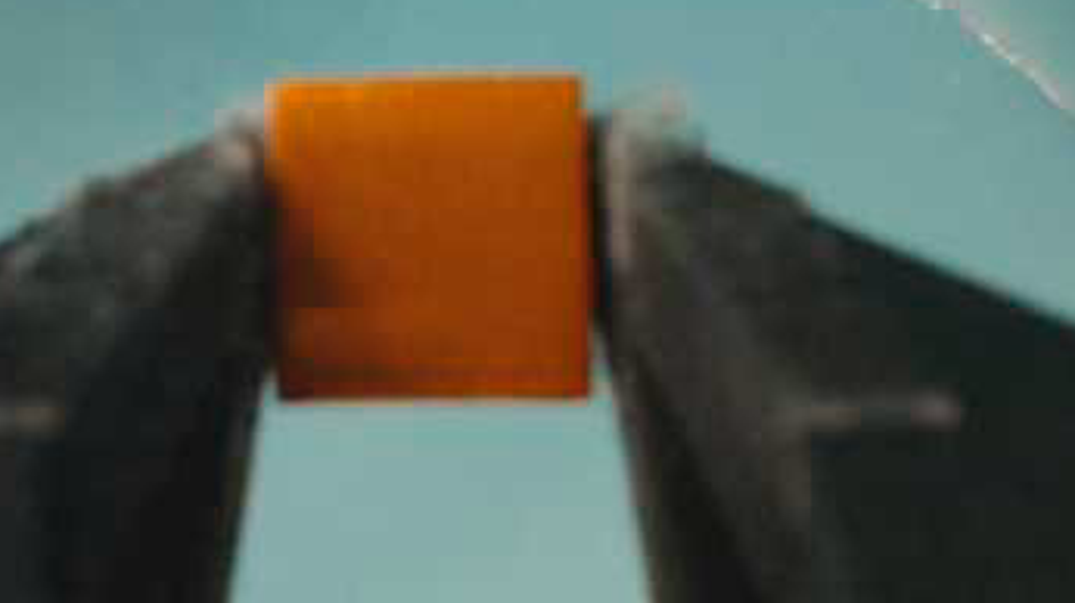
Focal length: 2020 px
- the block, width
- 2.2 cm
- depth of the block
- 14.1 cm
